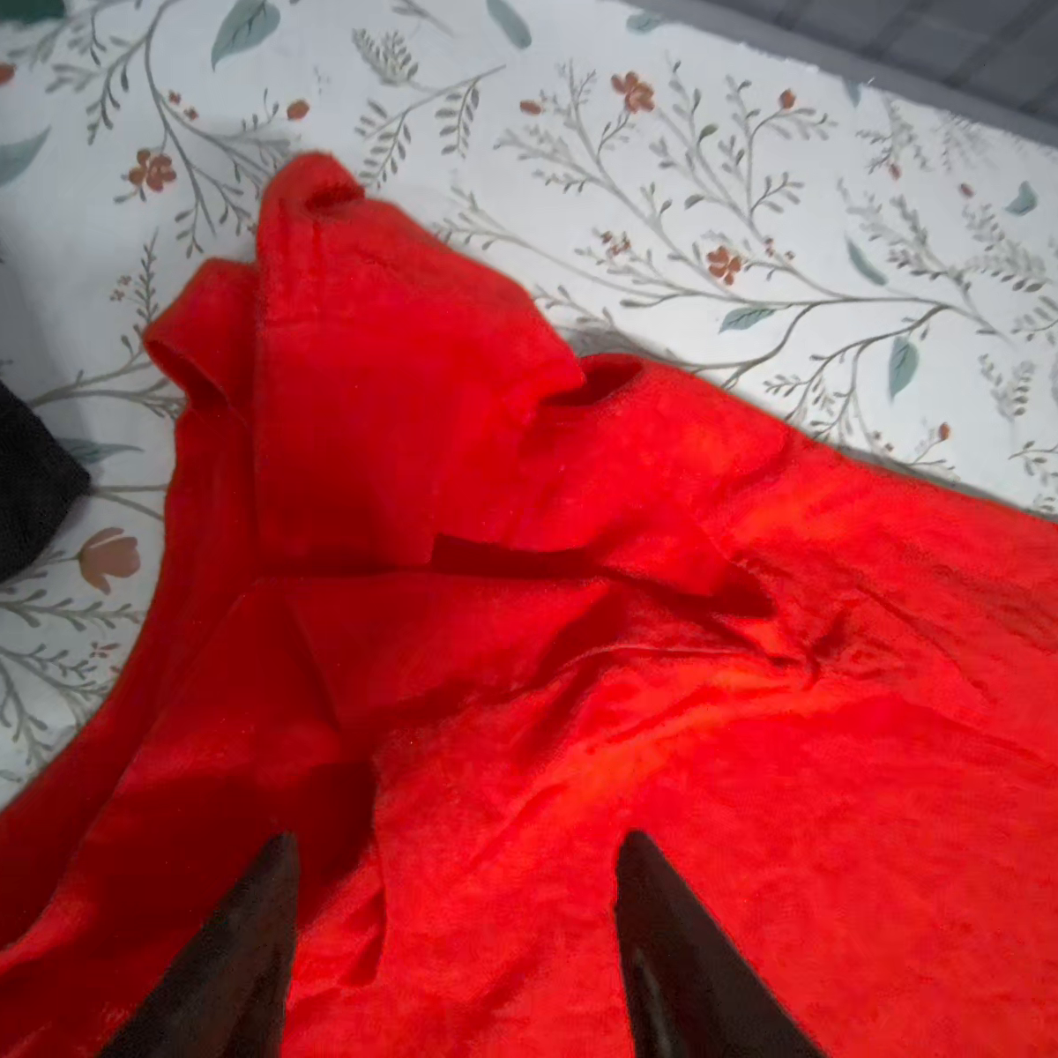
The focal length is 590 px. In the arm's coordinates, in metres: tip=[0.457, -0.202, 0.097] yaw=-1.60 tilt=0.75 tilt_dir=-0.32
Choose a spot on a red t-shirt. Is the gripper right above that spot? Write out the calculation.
Red t-shirt: pixel (705, 733)
Where the gripper would land: (396, 815)
Offset right in the picture ≈ 0.107 m
Offset up in the picture ≈ 0.014 m
Picture right, in the arm's axes = (cos(yaw), sin(yaw)) = (cos(-1.60), sin(-1.60)) = (-0.029, -1.000)
Picture up, in the arm's axes = (-sin(yaw), cos(yaw)) = (1.000, -0.029)
Move = offset right × picture right + offset up × picture up = 0.107 × (-0.029, -1.000) + 0.014 × (1.000, -0.029) = (0.011, -0.107) m
Target = tip + move = (0.457, -0.202) + (0.011, -0.107) = (0.468, -0.309) m
Length of the move = √(0.011² + (-0.107)²) = 0.108 m
Lined up (within 0.02 m)? 0.108 ≥ 0.02, so no
